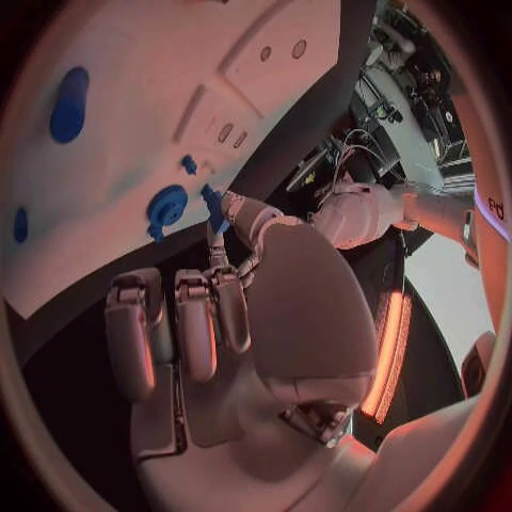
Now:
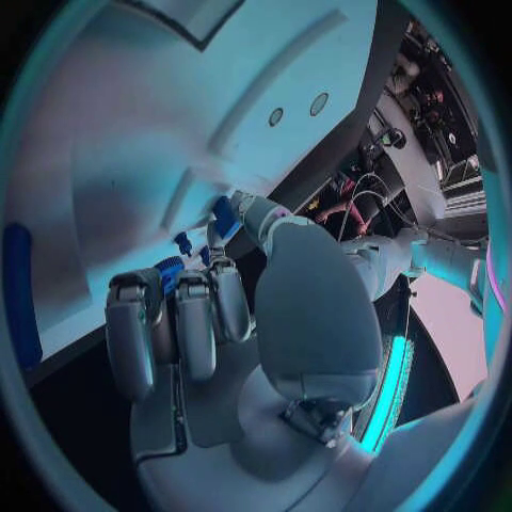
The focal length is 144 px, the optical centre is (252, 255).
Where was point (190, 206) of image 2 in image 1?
[199, 118]
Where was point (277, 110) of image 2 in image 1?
[266, 48]
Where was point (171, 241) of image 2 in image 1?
[178, 160]
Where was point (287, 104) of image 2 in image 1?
[273, 44]
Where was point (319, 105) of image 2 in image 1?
[300, 50]
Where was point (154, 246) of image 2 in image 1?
[164, 159]
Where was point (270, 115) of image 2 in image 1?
[261, 52]
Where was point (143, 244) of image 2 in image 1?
[156, 151]
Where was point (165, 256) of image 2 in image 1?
[171, 179]
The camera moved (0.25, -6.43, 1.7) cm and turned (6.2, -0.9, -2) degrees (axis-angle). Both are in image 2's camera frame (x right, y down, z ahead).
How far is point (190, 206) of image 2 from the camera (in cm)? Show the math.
Match in image 1: (199, 118)
Lens distortion: too large to triangulate
Depth ≈ 10.4 cm
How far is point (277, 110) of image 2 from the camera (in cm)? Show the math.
Match in image 1: (266, 48)
Lens distortion: too large to triangulate
Depth ≈ 7.7 cm
